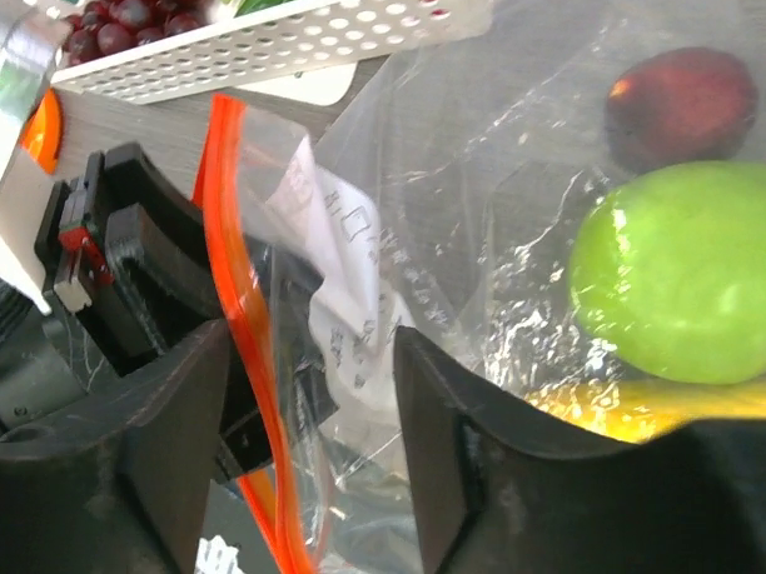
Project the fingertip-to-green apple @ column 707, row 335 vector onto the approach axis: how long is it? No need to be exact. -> roughly 21 millimeters
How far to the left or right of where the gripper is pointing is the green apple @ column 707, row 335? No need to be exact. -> right 138 millimeters
